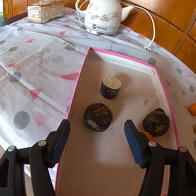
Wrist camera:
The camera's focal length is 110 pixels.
Is the width of the dark round fruit at x=98, y=117 above 25 mm? Yes or no?
Answer: Yes
Roughly how far is the patterned cloth at x=25, y=67 from the white kettle at x=104, y=15 in the actual scene? Tell me briefly.
Answer: Best guess: 304 mm.
